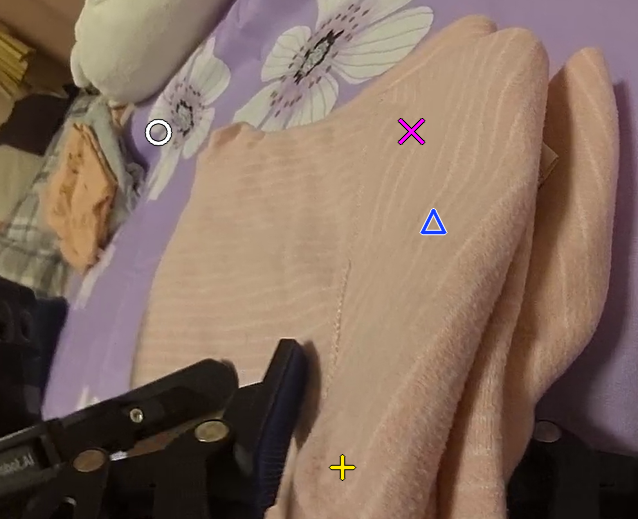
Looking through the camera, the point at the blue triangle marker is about 3.8 inches away.
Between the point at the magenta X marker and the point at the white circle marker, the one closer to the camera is the point at the magenta X marker.
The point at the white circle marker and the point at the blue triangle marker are 24.2 inches apart.
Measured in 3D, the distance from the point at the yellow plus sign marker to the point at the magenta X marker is 3.8 inches.
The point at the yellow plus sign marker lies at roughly 3.0 inches from the camera.
